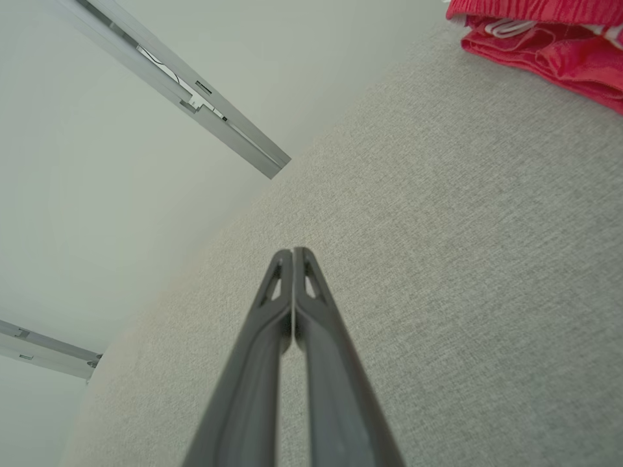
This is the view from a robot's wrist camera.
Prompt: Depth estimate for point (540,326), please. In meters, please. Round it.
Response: ~0.15 meters

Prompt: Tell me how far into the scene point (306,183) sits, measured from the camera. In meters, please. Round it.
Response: ~0.35 meters

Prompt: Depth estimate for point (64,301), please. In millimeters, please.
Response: ~935 millimeters

